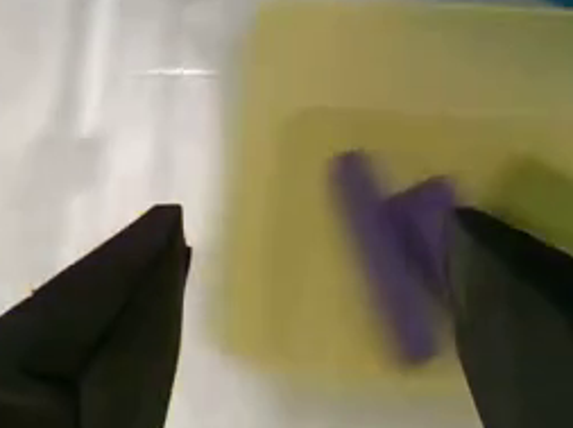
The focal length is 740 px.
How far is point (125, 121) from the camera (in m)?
0.314
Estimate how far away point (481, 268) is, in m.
0.088
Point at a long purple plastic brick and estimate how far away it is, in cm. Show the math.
Position in the image: (397, 290)
Edge pixels: (341, 154), (426, 359)
Span in the image = √((426 − 341)² + (359 − 154)²) = 222 px
True span ≈ 8.3 cm
Distance = focal length × true span / span in the image = 740 × 8.3 / 222 = 27.7 cm
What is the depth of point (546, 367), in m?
0.074
